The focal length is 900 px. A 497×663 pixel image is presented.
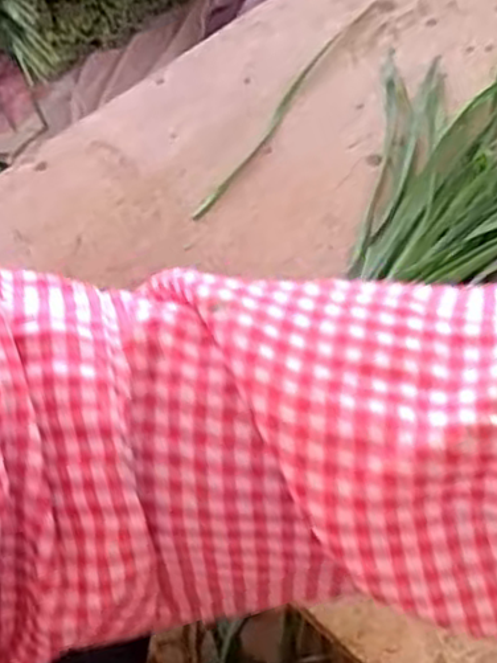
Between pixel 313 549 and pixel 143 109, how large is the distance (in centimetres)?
52.2

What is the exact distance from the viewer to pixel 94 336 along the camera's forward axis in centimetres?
22.6

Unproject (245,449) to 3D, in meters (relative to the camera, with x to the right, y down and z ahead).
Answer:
(-0.001, 0.027, 0.208)

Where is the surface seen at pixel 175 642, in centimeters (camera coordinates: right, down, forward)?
(-6.7, 28.5, 81.6)

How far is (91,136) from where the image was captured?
0.666 meters

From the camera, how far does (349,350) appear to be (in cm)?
20.6

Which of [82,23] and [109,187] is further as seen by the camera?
[82,23]

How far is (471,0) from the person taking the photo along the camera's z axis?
2.428ft

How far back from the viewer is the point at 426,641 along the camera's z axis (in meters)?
0.427

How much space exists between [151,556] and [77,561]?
19 millimetres

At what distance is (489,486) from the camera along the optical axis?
7.65 inches

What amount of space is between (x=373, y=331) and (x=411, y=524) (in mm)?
45

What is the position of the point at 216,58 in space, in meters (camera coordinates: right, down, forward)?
(-0.025, -0.208, 0.707)

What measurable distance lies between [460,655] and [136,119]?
44.2 centimetres

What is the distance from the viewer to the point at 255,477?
8.24 inches

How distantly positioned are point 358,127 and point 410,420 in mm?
494

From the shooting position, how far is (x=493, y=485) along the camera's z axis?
194mm

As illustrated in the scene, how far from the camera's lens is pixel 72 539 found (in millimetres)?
219

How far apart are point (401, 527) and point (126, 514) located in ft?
0.211
